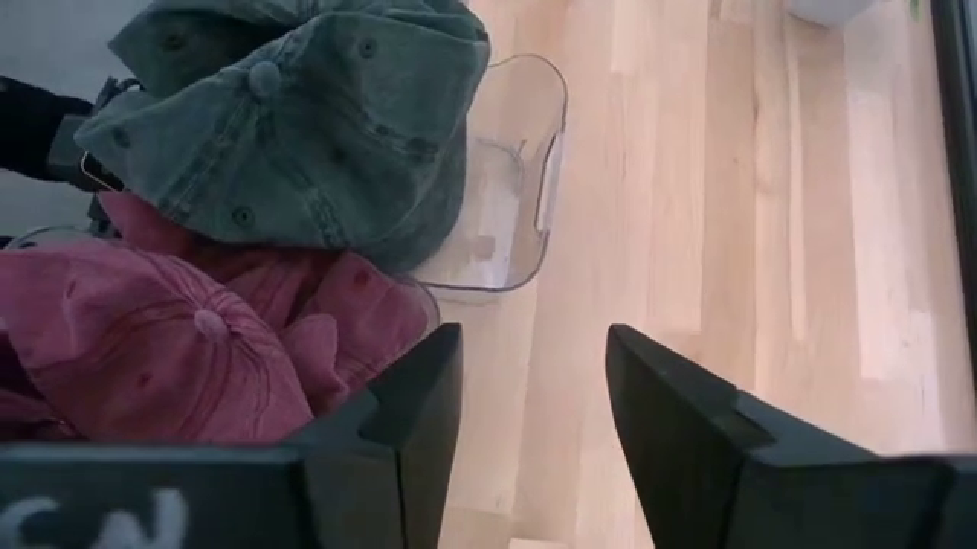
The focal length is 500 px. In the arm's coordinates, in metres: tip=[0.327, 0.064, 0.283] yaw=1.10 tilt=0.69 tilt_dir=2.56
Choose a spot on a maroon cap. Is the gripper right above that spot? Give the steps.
Maroon cap: pixel (168, 351)
Spot straight below the gripper: (465, 416)
Error right in the picture ≈ -0.153 m
Error up in the picture ≈ 0.022 m
Picture right, in the arm's axes = (cos(yaw), sin(yaw)) = (cos(1.10), sin(1.10)) = (0.454, 0.891)
Picture up, in the arm's axes = (-sin(yaw), cos(yaw)) = (-0.891, 0.454)
Move = error right × picture right + error up × picture up = -0.153 × (0.454, 0.891) + 0.022 × (-0.891, 0.454) = (-0.089, -0.126) m
Target = tip + move = (0.327, 0.064) + (-0.089, -0.126) = (0.238, -0.062) m
Length of the move = √((-0.089)² + (-0.126)²) = 0.154 m
Lined up (within 0.02 m)? 0.154 ≥ 0.02, so no
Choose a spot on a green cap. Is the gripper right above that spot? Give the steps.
Green cap: pixel (306, 124)
Spot straight below the gripper: (465, 416)
Error right in the picture ≈ -0.094 m
Error up in the picture ≈ 0.135 m
Picture right, in the arm's axes = (cos(yaw), sin(yaw)) = (cos(1.10), sin(1.10)) = (0.454, 0.891)
Picture up, in the arm's axes = (-sin(yaw), cos(yaw)) = (-0.891, 0.454)
Move = error right × picture right + error up × picture up = -0.094 × (0.454, 0.891) + 0.135 × (-0.891, 0.454) = (-0.163, -0.022) m
Target = tip + move = (0.327, 0.064) + (-0.163, -0.022) = (0.164, 0.042) m
Length of the move = √((-0.163)² + (-0.022)²) = 0.164 m
Lined up (within 0.02 m)? 0.164 ≥ 0.02, so no
